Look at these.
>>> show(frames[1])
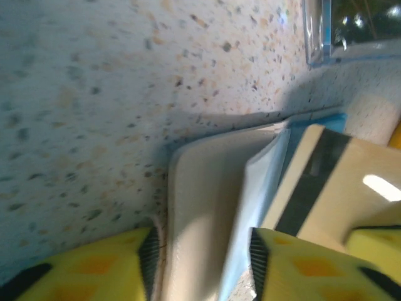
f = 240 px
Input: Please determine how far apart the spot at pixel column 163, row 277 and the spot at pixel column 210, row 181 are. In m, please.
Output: Approx. 0.050 meters
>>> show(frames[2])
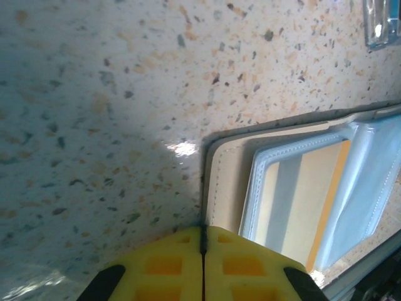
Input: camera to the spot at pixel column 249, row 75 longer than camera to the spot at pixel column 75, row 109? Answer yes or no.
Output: Yes
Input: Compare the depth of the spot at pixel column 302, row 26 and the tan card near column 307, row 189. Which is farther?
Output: The tan card near column 307, row 189
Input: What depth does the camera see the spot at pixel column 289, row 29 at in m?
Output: Approx. 0.079 meters
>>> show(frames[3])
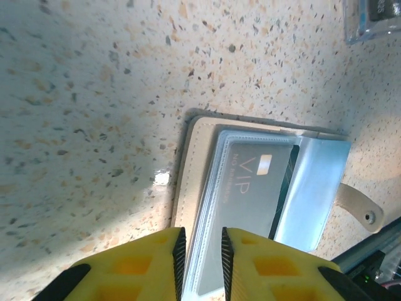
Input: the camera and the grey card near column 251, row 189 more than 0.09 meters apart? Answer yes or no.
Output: Yes
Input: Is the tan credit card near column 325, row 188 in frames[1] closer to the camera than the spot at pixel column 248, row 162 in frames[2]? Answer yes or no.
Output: No
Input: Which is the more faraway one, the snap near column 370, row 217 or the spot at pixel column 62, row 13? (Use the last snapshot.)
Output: The snap near column 370, row 217
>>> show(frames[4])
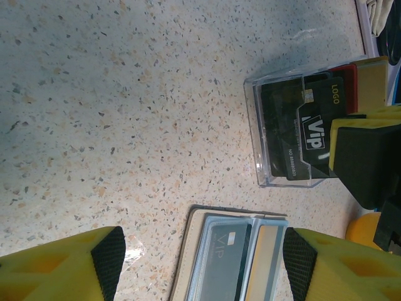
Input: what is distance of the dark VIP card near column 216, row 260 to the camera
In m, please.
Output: Approx. 0.199 meters
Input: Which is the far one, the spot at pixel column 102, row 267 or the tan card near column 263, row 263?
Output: The tan card near column 263, row 263
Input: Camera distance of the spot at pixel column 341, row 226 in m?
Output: Approx. 0.426 meters
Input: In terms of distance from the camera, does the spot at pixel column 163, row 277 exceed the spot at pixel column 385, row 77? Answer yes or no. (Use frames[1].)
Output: No
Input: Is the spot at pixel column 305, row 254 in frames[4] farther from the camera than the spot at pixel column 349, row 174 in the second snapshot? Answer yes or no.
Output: No
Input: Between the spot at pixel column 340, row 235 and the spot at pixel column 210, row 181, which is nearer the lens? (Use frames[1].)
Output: The spot at pixel column 210, row 181
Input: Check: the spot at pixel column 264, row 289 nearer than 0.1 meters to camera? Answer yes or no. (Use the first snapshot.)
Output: Yes
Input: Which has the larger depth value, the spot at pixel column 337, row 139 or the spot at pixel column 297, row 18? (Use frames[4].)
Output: The spot at pixel column 297, row 18
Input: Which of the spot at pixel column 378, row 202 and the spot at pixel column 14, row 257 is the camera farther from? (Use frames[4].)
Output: The spot at pixel column 378, row 202
